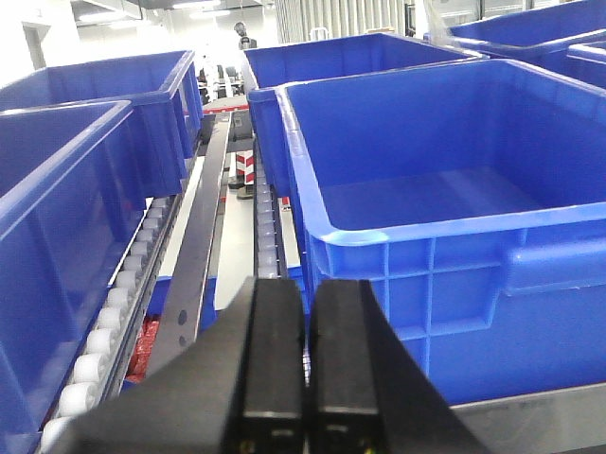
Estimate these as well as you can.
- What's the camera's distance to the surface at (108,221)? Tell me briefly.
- That's 55.7 centimetres.
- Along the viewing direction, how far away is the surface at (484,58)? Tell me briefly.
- I'd estimate 65.2 centimetres.
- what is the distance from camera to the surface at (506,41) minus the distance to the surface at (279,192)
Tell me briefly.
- About 33.6 centimetres further away.
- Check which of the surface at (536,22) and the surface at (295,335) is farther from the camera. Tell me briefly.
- The farther one is the surface at (536,22).
